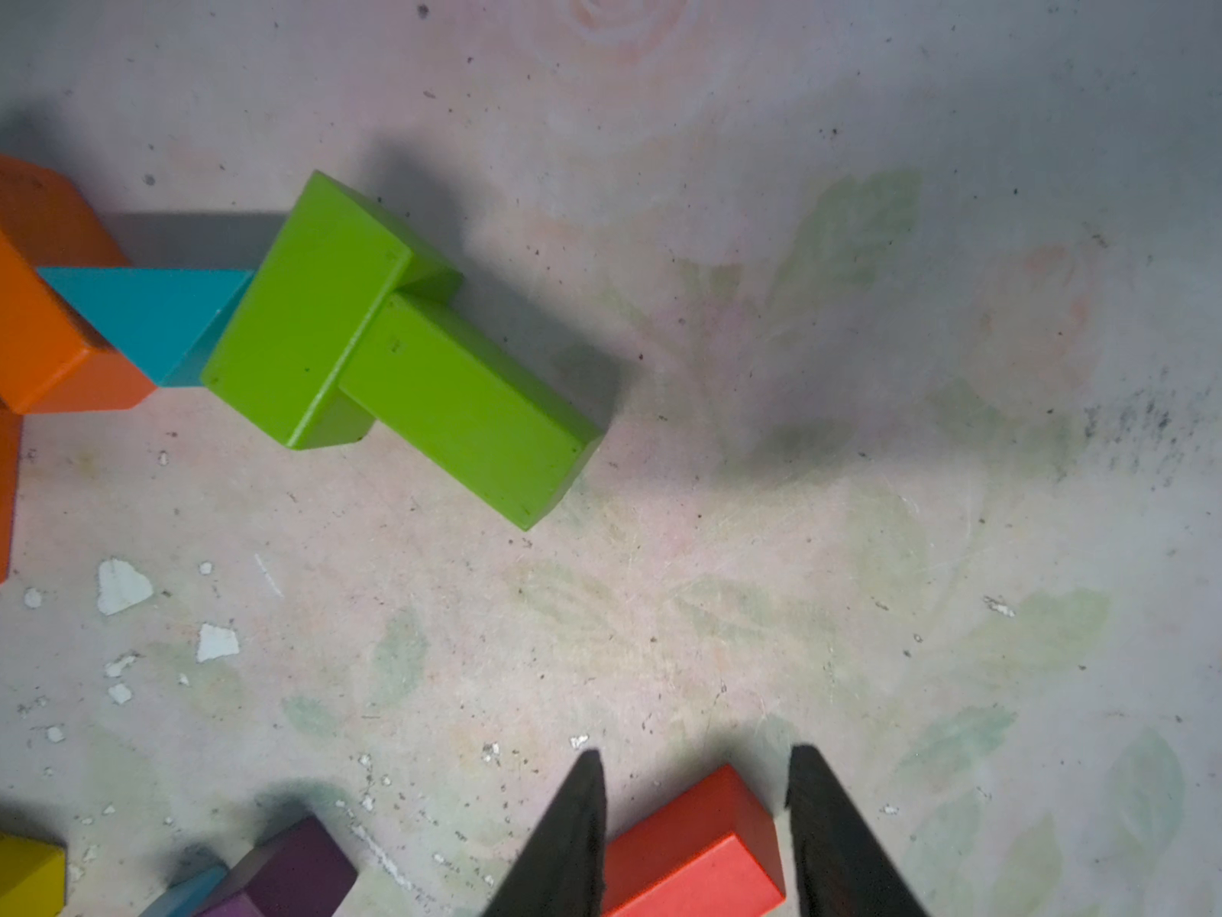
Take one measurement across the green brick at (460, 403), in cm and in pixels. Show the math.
Physical size ≈ 9.4 cm
Endpoints: (253, 279), (577, 473)
Apparent size = √((577 - 253)² + (473 - 279)²) = 378 px
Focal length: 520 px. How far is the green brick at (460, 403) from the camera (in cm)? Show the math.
Distance from the camera = focal length · physical size / apparent size = 520 · 9.4 / 378 = 12.9 cm
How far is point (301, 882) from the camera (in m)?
0.176
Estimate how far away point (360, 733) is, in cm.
18.4
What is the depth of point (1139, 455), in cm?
16.6
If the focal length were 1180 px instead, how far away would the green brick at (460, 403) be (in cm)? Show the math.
Distance from the camera = focal length · physical size / apparent size = 1180 · 9.4 / 378 = 29.3 cm
